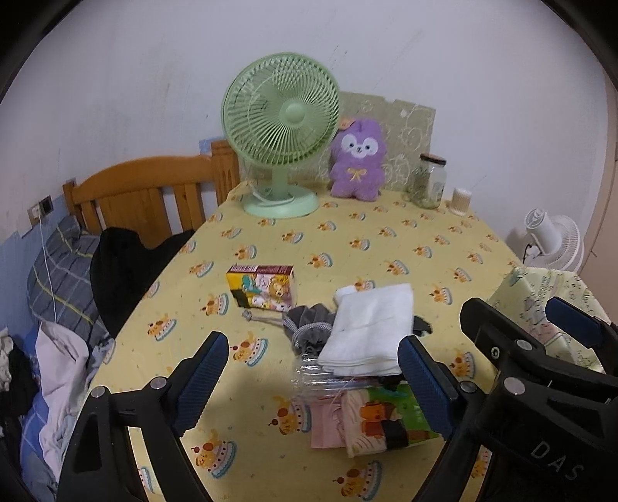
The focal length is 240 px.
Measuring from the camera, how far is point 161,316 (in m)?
0.249

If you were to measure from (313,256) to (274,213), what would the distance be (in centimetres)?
15.9

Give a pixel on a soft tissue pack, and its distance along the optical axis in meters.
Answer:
(386, 419), 0.141 meters

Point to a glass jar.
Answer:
[429, 182]

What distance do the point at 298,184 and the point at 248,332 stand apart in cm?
48.7

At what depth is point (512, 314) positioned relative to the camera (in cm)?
18.2

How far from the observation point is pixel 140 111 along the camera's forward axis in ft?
1.610

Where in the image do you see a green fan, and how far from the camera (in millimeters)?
[280,131], 328 millimeters

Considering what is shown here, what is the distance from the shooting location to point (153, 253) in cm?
73.0

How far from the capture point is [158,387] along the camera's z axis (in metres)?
0.064

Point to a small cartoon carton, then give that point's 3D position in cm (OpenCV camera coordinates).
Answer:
(263,286), at (-5.1, 1.7, 24.6)

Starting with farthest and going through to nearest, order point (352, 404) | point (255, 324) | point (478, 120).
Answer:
point (478, 120) → point (255, 324) → point (352, 404)

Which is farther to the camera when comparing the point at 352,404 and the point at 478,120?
the point at 478,120

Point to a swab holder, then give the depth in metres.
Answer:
[460,201], 0.530 metres

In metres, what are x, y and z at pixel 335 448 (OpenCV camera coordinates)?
(0.019, 0.142, 0.150)

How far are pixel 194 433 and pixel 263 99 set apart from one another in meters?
0.428

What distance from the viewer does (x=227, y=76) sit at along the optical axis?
0.461 metres

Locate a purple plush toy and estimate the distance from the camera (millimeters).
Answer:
(359, 160), 516 millimeters

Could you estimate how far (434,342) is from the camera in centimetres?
23.6

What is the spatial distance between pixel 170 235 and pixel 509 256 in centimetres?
104.1

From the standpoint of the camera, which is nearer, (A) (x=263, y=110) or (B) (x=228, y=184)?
(A) (x=263, y=110)

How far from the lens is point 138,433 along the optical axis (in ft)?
0.437

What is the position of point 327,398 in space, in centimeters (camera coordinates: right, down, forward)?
(1.3, 10.7, 17.9)
